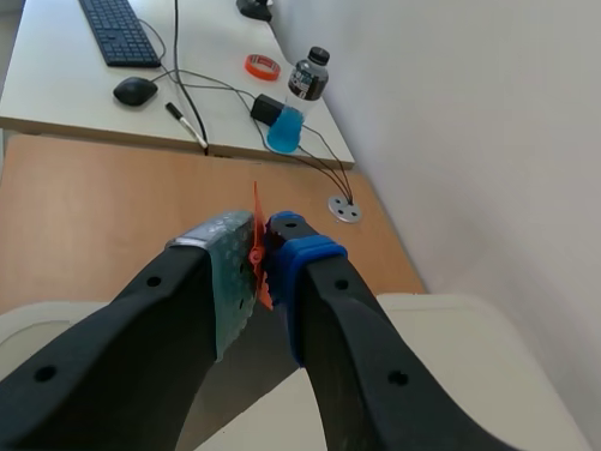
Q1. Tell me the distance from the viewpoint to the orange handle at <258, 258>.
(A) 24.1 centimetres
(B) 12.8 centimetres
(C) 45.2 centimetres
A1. B

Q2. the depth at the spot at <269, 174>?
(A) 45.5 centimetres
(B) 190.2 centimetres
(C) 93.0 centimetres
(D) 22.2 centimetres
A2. C

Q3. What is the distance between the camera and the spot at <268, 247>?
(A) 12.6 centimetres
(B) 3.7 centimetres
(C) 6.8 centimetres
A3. A

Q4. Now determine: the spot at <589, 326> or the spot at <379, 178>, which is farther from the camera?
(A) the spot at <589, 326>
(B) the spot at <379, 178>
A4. B

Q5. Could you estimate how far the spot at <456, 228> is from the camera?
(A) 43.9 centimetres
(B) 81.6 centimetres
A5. B

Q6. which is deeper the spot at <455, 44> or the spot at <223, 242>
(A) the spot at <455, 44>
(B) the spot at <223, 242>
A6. A

